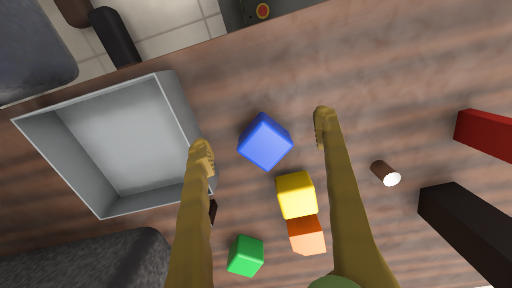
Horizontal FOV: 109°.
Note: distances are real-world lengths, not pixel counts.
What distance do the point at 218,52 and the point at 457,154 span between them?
420mm

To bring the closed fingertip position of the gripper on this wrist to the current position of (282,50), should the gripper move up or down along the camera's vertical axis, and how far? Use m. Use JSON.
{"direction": "up", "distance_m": 0.114}

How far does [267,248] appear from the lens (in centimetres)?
41.5

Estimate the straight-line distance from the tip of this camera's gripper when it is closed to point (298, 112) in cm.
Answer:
12.8

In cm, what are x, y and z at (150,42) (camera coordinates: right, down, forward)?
(-53.0, -51.0, 92.4)

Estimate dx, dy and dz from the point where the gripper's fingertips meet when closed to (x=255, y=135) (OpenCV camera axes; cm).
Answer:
(-0.5, -0.2, 6.9)

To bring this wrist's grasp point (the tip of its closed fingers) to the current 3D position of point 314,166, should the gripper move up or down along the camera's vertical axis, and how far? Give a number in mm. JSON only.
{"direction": "down", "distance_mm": 49}

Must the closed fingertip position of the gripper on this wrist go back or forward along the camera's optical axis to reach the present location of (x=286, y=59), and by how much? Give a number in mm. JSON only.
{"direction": "forward", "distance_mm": 75}

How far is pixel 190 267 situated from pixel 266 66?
24.3 cm

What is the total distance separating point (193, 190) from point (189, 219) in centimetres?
2.2

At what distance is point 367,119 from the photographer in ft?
0.933

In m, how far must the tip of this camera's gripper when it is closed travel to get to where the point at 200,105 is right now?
0.143

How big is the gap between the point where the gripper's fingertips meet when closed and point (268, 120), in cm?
8.2

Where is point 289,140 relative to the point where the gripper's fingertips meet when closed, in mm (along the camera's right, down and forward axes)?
(41, 5, 75)

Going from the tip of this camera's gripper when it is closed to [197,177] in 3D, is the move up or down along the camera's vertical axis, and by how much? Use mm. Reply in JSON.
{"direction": "down", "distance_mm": 31}

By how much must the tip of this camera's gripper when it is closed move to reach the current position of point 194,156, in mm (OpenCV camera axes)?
(-54, 20, -24)

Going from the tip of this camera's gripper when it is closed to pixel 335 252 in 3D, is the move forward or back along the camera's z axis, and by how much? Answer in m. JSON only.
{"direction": "back", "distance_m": 0.117}

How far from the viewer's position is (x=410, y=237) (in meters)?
0.399

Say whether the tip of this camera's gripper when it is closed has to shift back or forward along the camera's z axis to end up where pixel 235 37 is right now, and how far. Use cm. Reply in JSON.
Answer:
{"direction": "forward", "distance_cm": 6.4}

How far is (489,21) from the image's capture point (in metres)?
0.230
